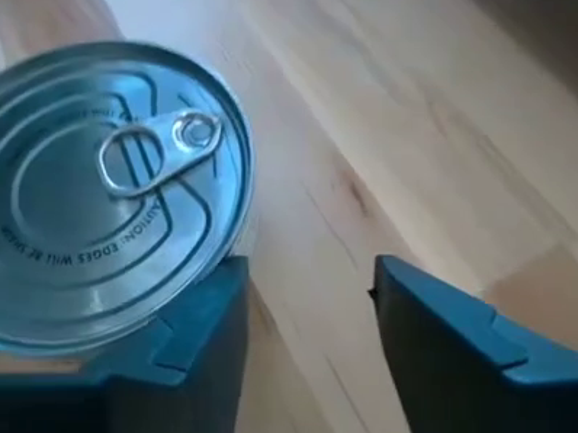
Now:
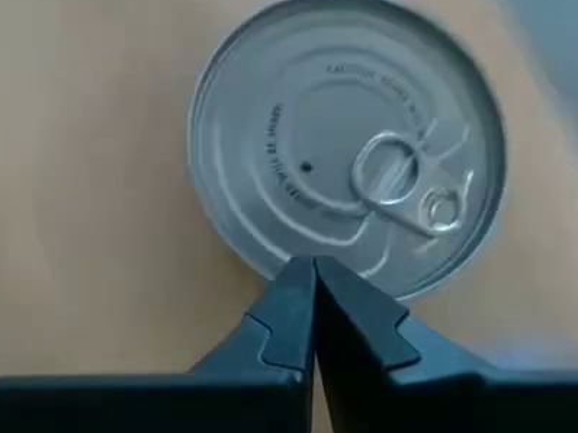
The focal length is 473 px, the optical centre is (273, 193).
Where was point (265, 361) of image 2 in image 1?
on the gripper
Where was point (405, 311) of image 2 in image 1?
on the gripper
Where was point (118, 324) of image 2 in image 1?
out of view
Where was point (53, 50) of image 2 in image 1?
out of view
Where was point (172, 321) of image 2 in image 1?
out of view
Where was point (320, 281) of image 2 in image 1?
on the gripper
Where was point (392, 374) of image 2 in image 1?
on the gripper
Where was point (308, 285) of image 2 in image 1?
on the gripper
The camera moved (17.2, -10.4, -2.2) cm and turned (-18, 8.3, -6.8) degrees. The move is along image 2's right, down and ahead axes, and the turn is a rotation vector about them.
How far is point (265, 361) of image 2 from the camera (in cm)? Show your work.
Same point in image 1: it moves with the camera, so can't triangulate
Depth by eye ≈ 6.1 cm
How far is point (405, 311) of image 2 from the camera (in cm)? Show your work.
Same point in image 1: it moves with the camera, so can't triangulate
Depth by eye ≈ 7.6 cm
